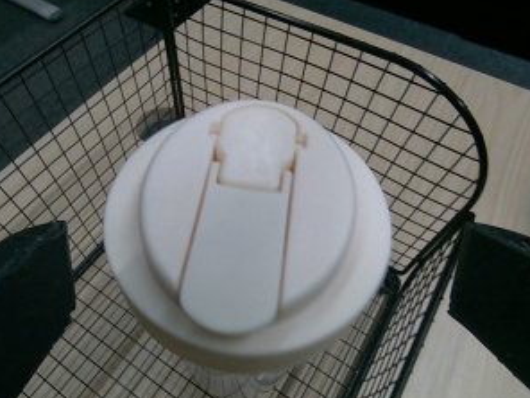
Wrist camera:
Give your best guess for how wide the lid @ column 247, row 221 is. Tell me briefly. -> Probably around 7.4 cm.
